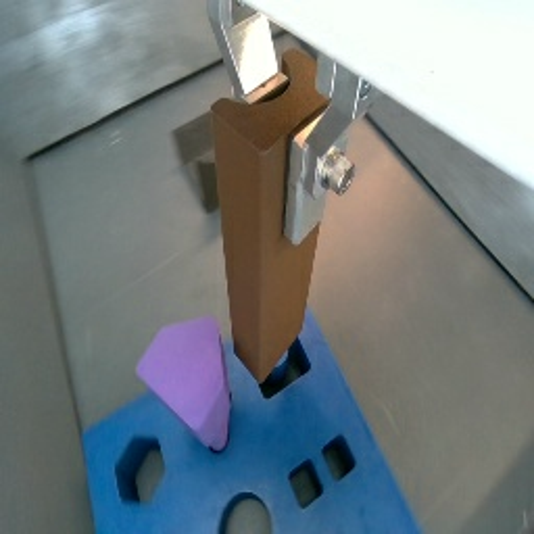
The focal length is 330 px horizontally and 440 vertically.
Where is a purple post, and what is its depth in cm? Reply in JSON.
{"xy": [184, 366], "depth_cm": 20.8}
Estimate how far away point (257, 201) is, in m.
0.130
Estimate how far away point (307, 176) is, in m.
0.121
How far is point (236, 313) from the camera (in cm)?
20.2
